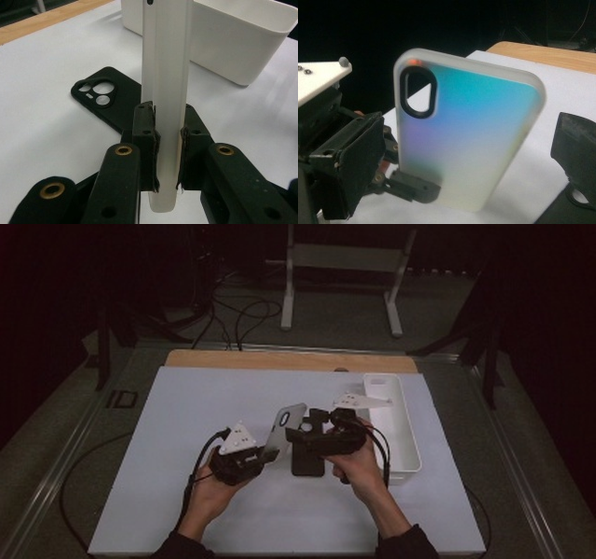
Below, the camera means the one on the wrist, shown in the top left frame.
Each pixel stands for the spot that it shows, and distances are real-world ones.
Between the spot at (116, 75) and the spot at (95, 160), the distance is 13.1 cm.
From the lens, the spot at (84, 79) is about 27.5 cm away.
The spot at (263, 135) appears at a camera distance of 25.8 cm.
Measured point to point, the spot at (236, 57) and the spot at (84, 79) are 21.5 cm apart.
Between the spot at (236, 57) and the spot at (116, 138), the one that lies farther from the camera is the spot at (236, 57).
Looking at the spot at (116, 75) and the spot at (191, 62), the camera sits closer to the spot at (116, 75).
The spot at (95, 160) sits 21.5 cm from the camera.
